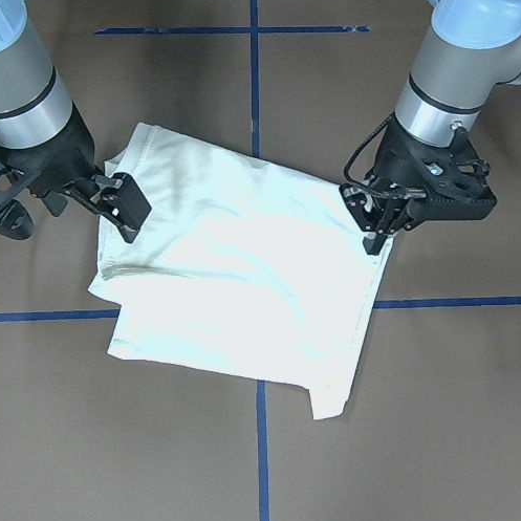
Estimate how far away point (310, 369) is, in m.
0.78
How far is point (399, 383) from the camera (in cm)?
80.6
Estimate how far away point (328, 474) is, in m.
0.76
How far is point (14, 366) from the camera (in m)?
0.79
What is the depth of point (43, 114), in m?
0.58
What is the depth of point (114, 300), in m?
0.82
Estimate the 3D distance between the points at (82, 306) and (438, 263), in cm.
41.9
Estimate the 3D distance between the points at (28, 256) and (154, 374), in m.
0.21
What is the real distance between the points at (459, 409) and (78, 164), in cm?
47.7
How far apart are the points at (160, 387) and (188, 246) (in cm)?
16.0
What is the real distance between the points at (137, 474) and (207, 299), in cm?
19.6
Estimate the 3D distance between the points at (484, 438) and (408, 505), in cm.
11.0
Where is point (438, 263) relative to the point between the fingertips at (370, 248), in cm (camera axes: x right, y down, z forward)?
8.5, 1.9, 3.8
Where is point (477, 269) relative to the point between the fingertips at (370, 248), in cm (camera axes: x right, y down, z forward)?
13.1, 2.7, 3.4
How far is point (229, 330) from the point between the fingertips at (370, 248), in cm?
18.6
